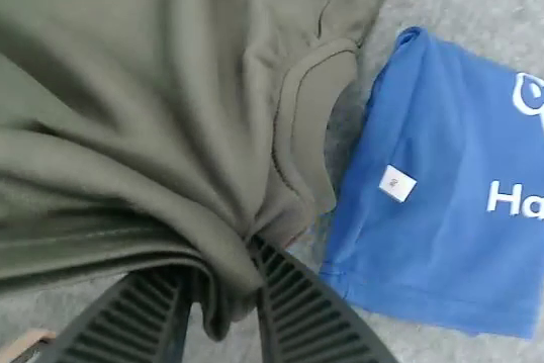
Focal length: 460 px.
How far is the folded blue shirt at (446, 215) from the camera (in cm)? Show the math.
Physical span ~ 15.9 cm
Endpoints: (421, 321), (485, 59)
Span in the image = sqrt((485 - 421)**2 + (321 - 59)**2) = 270 px
Distance = focal length * physical span / span in the image = 460 * 15.9 / 270 = 27.1 cm
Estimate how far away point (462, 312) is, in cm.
27.2
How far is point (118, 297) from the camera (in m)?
0.10
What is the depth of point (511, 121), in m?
0.27
